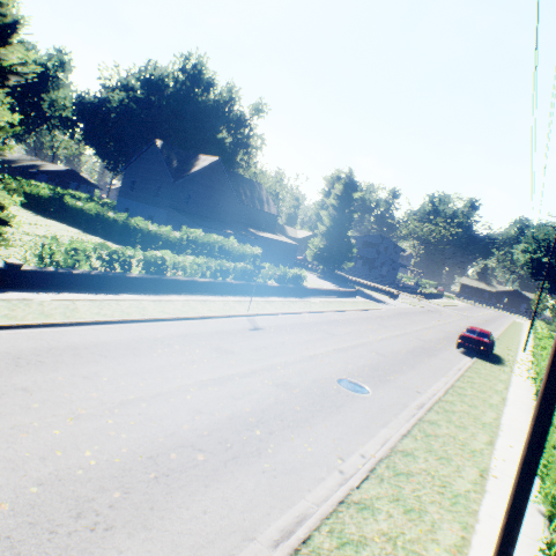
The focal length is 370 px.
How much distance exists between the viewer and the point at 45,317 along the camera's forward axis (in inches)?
438

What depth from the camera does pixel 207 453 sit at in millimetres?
7175

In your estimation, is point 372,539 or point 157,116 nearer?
point 372,539

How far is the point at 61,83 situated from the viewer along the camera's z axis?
2613 inches

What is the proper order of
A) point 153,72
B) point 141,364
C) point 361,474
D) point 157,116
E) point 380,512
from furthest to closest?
1. point 153,72
2. point 157,116
3. point 141,364
4. point 361,474
5. point 380,512

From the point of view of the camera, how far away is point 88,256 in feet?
50.4

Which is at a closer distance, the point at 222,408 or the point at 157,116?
the point at 222,408

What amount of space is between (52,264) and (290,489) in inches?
487

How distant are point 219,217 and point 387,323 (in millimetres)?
27500

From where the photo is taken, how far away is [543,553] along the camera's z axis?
6.40 meters

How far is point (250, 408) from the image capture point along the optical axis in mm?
9266

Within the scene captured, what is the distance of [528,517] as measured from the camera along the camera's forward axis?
7.76 metres

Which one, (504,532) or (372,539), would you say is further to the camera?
(372,539)

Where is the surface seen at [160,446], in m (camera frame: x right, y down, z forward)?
(-2.11, 2.98, 7.00)

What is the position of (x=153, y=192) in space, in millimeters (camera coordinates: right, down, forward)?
(-14511, -10094, 42514)

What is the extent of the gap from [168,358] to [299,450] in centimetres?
467

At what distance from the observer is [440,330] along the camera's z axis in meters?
31.4

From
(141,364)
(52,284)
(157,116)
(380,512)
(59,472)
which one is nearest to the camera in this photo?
(59,472)

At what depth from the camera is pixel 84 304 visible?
13173 mm

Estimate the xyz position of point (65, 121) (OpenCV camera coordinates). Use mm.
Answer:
(-31361, -23158, 53149)

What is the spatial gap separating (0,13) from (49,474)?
1318cm

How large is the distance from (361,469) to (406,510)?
3.55 ft

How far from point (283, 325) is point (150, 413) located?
35.5ft
